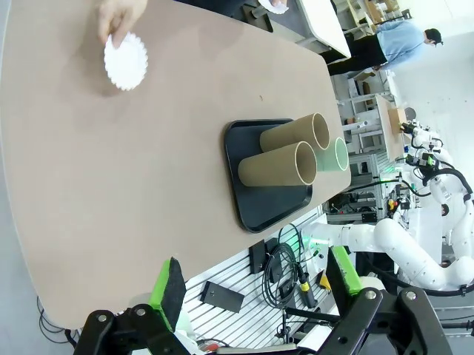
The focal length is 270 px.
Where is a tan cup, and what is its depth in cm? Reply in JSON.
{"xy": [289, 166], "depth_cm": 49.5}
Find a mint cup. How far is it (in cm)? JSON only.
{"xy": [333, 159], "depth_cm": 64.0}
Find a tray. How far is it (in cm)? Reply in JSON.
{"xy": [262, 206], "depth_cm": 65.5}
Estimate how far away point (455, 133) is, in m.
3.78
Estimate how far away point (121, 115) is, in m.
0.42
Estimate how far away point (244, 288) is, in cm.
78.7
